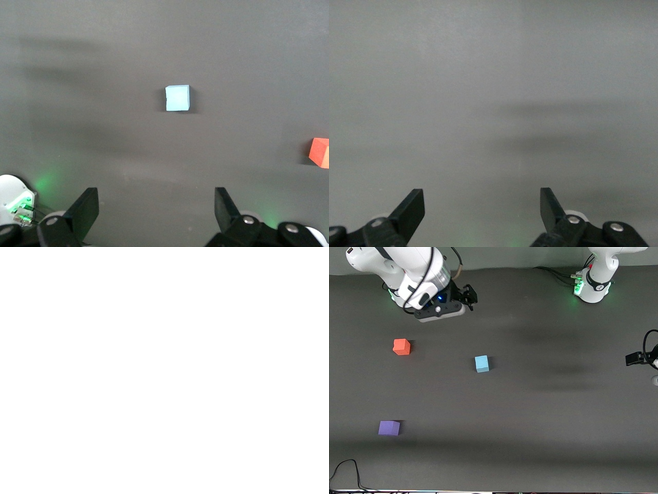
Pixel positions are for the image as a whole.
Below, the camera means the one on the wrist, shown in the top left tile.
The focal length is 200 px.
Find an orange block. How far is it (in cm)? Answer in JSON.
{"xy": [320, 152], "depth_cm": 52.4}
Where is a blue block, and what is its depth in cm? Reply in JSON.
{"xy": [178, 98], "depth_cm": 52.4}
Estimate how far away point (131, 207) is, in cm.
70.4
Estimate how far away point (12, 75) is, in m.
0.623
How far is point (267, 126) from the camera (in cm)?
56.0
